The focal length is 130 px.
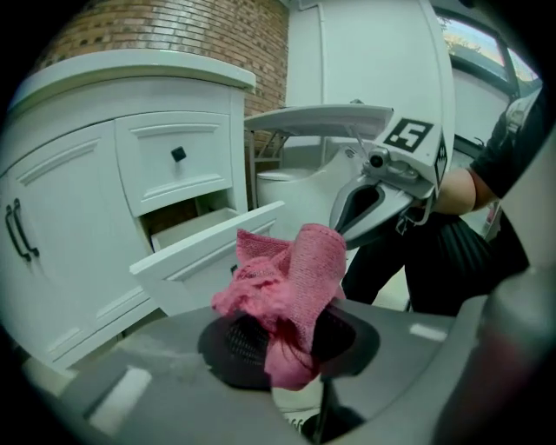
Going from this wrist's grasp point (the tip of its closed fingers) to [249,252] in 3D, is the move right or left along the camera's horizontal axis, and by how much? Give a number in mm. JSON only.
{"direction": "left", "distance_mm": 35}

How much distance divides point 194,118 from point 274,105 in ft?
3.58

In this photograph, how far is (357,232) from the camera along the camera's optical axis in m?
0.13

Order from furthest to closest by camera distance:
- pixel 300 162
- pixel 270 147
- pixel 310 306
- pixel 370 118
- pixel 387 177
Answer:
pixel 300 162 > pixel 270 147 > pixel 370 118 > pixel 387 177 > pixel 310 306

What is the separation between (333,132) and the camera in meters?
0.71

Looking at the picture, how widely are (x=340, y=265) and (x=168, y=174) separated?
377 millimetres

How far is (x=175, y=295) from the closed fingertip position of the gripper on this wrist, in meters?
0.17

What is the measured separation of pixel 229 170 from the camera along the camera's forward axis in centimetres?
37.5

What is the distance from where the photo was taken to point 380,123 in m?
0.37

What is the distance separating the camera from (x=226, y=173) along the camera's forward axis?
14.53 inches

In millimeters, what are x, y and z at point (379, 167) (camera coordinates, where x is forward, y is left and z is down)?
(143, -130, -76)

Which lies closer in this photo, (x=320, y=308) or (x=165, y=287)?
(x=320, y=308)

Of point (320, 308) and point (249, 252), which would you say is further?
point (249, 252)

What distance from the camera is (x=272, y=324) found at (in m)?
0.06

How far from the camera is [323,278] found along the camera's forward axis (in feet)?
0.23

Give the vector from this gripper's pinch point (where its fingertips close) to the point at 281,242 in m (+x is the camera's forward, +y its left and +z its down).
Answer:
(0.001, 0.007, -0.038)

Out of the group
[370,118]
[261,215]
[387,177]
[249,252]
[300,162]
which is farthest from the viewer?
[300,162]

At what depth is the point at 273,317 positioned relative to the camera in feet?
0.20

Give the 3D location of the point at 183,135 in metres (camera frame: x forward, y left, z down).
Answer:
(0.237, 0.234, -0.215)

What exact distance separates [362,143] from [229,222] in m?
0.70

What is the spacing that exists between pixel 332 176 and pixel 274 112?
406 millimetres

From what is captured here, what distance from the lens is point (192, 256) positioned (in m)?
0.15

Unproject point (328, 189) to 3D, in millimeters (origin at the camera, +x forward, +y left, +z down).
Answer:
(605, -232, -168)

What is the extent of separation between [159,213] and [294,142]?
119.2cm

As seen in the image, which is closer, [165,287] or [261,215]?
[165,287]

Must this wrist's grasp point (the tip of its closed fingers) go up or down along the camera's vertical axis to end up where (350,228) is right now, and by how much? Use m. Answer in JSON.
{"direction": "up", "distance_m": 0.049}

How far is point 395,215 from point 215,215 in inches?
18.18
